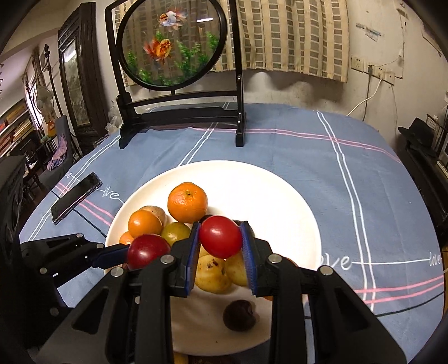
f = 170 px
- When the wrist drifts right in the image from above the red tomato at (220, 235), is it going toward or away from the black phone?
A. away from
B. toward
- A
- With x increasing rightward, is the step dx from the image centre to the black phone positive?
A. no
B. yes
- A
